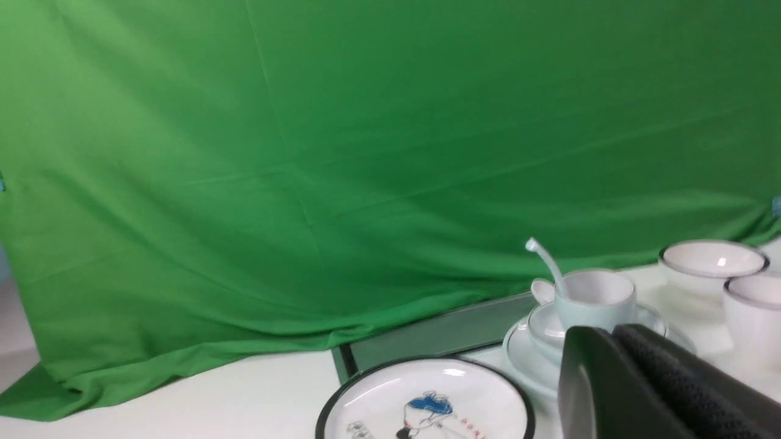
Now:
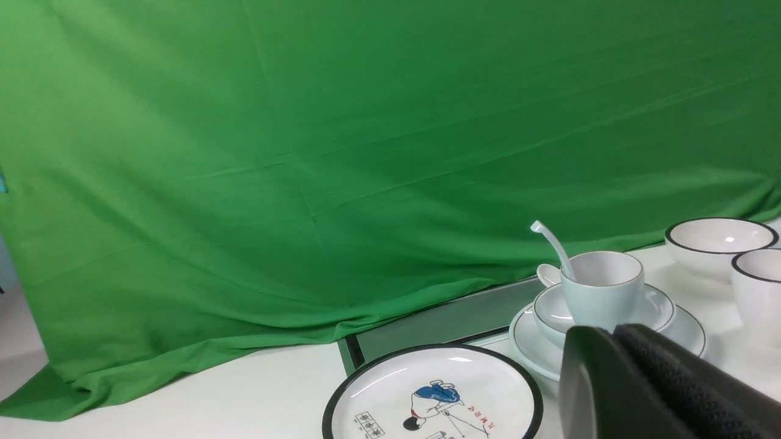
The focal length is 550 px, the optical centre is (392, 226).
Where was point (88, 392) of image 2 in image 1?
[79, 393]
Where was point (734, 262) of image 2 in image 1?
[727, 285]
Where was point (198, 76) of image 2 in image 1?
[202, 82]
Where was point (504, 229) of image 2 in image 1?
[499, 244]
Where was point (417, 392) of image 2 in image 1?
[411, 403]
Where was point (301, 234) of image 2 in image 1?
[299, 242]
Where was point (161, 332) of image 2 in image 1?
[155, 335]
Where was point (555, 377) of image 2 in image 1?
[548, 390]
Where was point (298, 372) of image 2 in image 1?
[290, 380]
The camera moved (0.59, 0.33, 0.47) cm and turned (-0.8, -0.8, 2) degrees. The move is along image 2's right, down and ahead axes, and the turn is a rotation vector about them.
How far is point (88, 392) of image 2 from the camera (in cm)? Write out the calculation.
Match in image 1: (79, 393)
Lens distortion: small
Without the rotation = (79, 393) rotated by (0.8, 0.8, -2) degrees = (96, 394)
Shift in x = 96 - 88 = 8 px, too small to triangulate
Depth by eye: about 61.4 cm
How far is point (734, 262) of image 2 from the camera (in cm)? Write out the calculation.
Match in image 1: (727, 285)
Lens distortion: small
Without the rotation = (727, 285) rotated by (0.8, 0.8, -2) degrees = (739, 266)
Shift in x = 739 - 734 = 5 px, too small to triangulate
Depth by eye: about 51.9 cm
